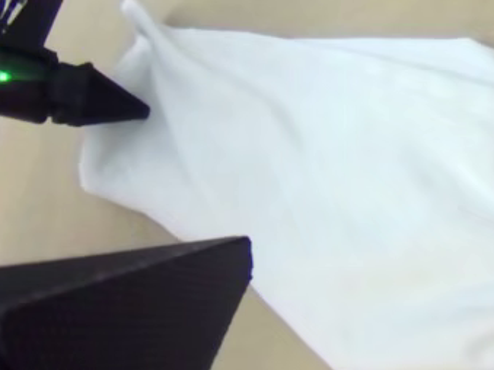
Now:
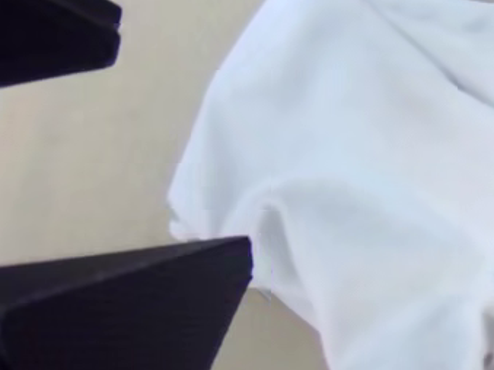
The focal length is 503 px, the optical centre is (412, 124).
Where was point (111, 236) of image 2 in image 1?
[111, 238]
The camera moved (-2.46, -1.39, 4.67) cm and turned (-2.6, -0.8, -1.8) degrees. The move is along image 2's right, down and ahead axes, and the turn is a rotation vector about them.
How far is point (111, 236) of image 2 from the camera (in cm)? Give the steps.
Same point in image 1: (111, 238)
Lens distortion: too large to triangulate
Estimated depth: about 33.7 cm
